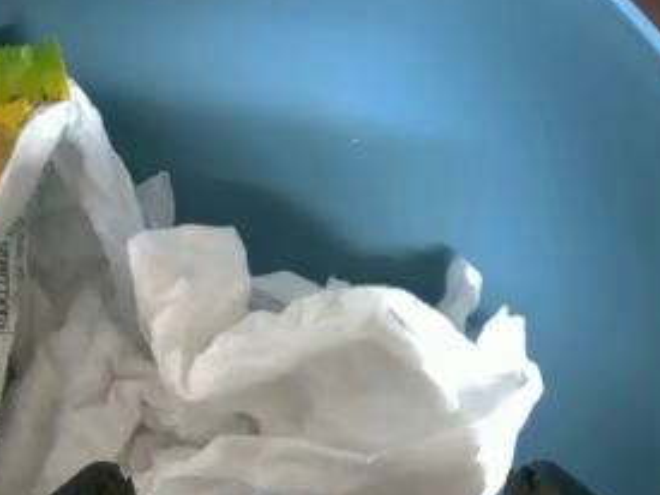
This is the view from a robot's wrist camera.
**Question:** Range to point column 601, row 15?
1. 107 mm
2. 210 mm
**Answer:** 1. 107 mm

**Question:** As seen in the photo, which lies farther from the camera: point column 198, row 193 or point column 42, row 255?
1. point column 198, row 193
2. point column 42, row 255
**Answer:** 1. point column 198, row 193

**Question:** Point column 550, row 90 closer than 300 mm to the lens?
1. No
2. Yes
**Answer:** 2. Yes

**Question:** If you stretched a string from point column 550, row 90 straight to point column 416, row 450, how long would it be?
1. 56 mm
2. 161 mm
3. 113 mm
4. 80 mm
**Answer:** 1. 56 mm

**Question:** From this vantage point, how far off is point column 416, row 450?
1. 78 mm
2. 55 mm
3. 39 mm
4. 111 mm
**Answer:** 4. 111 mm

**Question:** So how far away from us is point column 63, row 195 in this picture?
1. 121 mm
2. 251 mm
**Answer:** 1. 121 mm

**Question:** distance from camera to point column 632, row 140?
1. 195 mm
2. 623 mm
3. 349 mm
4. 109 mm
**Answer:** 4. 109 mm

